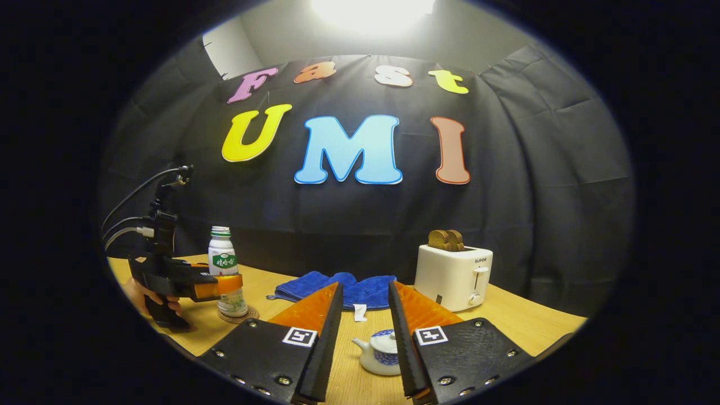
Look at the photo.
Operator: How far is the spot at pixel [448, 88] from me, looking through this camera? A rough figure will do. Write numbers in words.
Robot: six hundred twenty-seven millimetres
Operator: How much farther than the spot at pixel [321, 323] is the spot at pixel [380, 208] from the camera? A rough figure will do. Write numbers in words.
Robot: four hundred eighty-one millimetres
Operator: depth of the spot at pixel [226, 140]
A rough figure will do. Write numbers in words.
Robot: five hundred eighty-two millimetres
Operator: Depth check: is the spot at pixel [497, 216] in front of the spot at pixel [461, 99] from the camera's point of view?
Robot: yes
